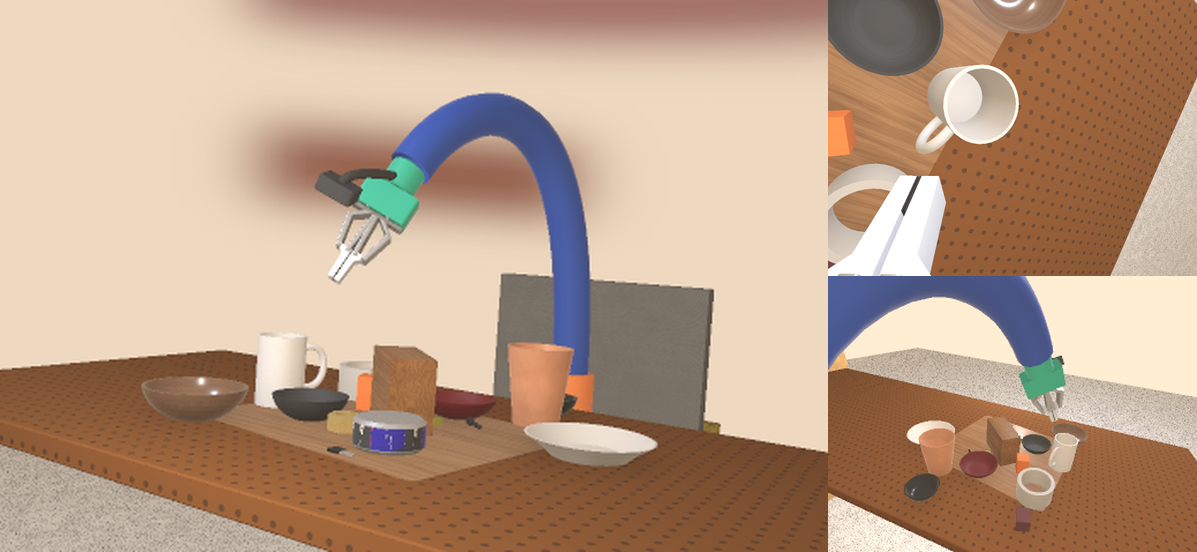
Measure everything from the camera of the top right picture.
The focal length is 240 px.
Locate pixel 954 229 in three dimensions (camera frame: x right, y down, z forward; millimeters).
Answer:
(-81, 127, 332)

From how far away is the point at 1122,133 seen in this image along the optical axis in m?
0.44

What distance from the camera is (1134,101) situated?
435 mm

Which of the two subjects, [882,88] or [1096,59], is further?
[1096,59]

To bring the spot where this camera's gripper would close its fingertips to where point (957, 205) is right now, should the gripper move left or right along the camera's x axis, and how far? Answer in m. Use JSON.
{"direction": "left", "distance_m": 0.032}

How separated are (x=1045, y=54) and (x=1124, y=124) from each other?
0.21 meters

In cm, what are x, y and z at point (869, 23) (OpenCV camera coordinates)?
(-13.9, -11.2, 23.3)

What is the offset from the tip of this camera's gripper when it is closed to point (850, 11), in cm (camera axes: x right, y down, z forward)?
(-10.8, -14.4, 10.7)

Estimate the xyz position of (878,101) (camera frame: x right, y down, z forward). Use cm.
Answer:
(-14.3, -3.9, 25.5)

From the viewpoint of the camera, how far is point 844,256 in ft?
0.76

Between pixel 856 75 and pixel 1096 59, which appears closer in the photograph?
pixel 856 75

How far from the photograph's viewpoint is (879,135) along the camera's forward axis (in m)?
0.26

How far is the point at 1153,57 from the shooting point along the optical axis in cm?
43.0

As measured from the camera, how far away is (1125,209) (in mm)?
500

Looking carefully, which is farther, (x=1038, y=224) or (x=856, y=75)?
(x=1038, y=224)

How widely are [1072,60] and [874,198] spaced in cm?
31.9

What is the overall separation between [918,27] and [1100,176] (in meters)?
0.37

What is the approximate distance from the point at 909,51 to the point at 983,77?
0.268 feet

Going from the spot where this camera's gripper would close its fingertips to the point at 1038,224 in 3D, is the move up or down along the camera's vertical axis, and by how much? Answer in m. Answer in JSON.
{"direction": "down", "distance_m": 0.120}

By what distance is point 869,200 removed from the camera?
274 millimetres

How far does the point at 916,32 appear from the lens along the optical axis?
0.825 feet

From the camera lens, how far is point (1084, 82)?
0.37m

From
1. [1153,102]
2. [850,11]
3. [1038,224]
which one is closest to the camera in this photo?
[850,11]

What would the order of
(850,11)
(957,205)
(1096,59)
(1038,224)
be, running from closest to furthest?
(850,11), (957,205), (1096,59), (1038,224)

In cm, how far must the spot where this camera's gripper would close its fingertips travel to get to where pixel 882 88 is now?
18.5

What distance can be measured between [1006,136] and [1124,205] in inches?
12.75

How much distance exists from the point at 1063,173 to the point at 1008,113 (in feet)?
0.68
